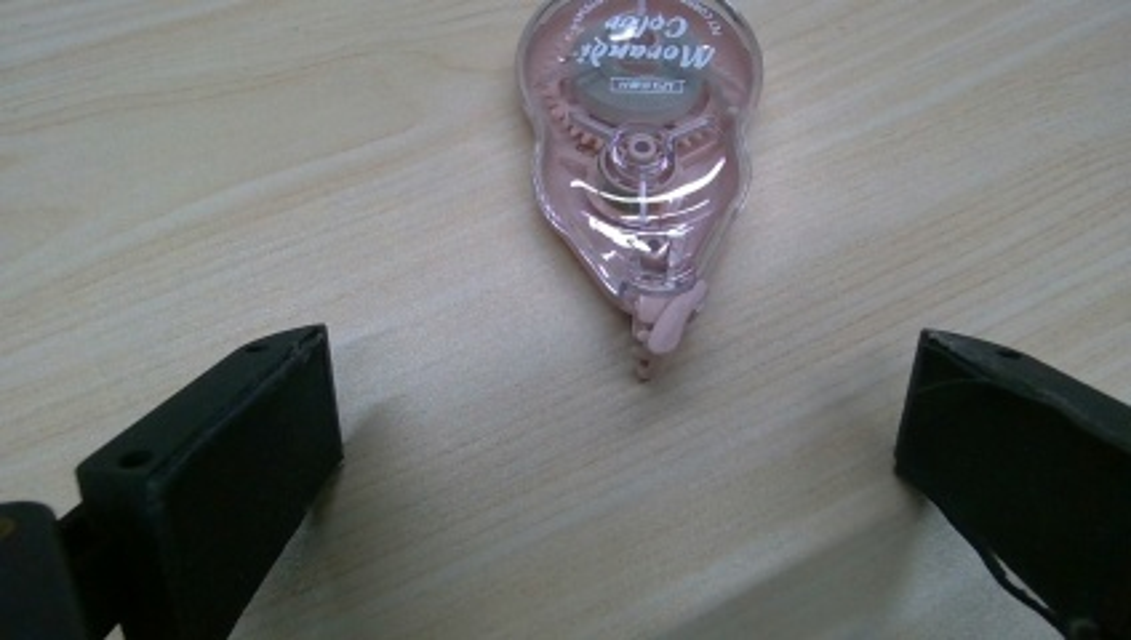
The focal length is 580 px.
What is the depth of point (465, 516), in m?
0.094
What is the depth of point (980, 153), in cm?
12.5
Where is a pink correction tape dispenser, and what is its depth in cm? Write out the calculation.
Pixel: (638, 70)
Opposite edges: (537, 189), (745, 189)
Apparent size = 745 - 537 = 208 px
Physical size ~ 4.0 cm
Distance = focal length * physical size / apparent size = 580 * 4.0 / 208 = 11.2 cm
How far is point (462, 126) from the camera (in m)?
0.130
